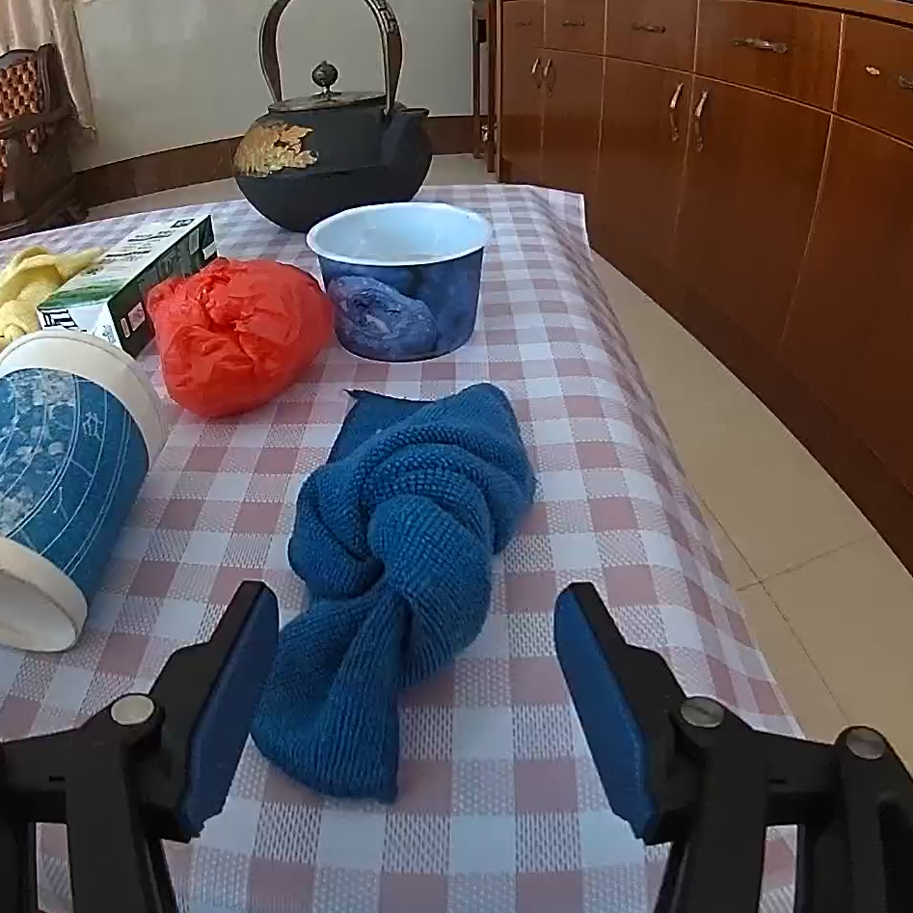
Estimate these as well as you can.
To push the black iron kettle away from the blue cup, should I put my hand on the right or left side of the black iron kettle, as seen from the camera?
Left

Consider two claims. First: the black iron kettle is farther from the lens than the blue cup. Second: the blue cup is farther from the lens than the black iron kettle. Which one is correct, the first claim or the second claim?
The first claim

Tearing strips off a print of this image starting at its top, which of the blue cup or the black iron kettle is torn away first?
The black iron kettle

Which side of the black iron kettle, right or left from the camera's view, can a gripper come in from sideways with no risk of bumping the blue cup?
Right

